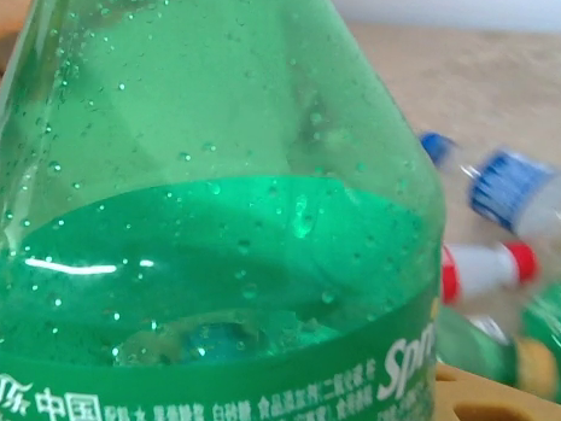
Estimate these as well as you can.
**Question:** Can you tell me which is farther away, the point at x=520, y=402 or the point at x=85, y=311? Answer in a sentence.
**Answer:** The point at x=520, y=402 is further away.

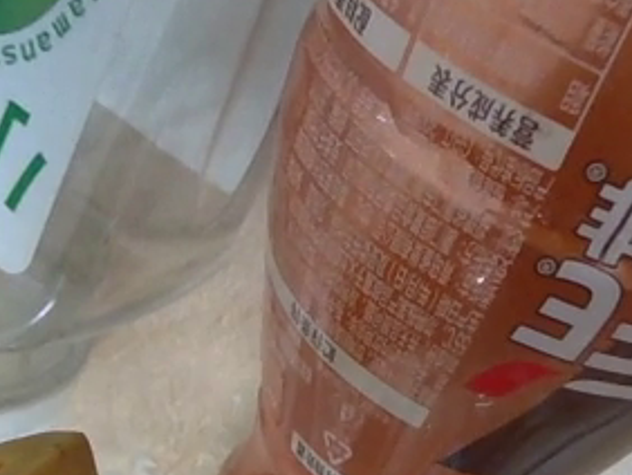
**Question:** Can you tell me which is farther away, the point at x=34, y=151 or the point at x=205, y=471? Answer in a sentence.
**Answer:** The point at x=205, y=471 is further away.

